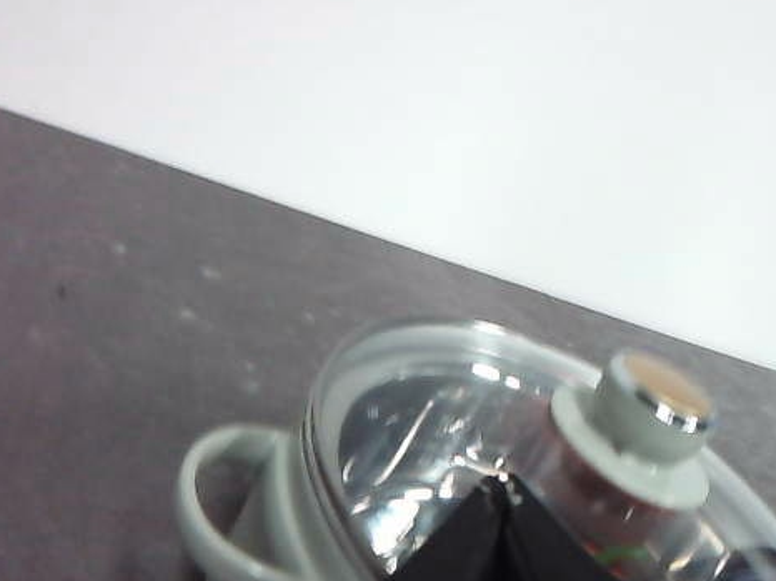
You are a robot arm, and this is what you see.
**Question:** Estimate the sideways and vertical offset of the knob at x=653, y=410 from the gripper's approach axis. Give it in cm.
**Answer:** Right by 5.4 cm, down by 4.3 cm.

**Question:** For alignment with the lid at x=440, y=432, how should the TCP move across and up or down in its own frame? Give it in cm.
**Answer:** Left by 2.9 cm, down by 9.6 cm.

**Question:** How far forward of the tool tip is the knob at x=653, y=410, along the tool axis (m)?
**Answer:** 0.127 m.

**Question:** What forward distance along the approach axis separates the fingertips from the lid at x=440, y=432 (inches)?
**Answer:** 8.5 in.

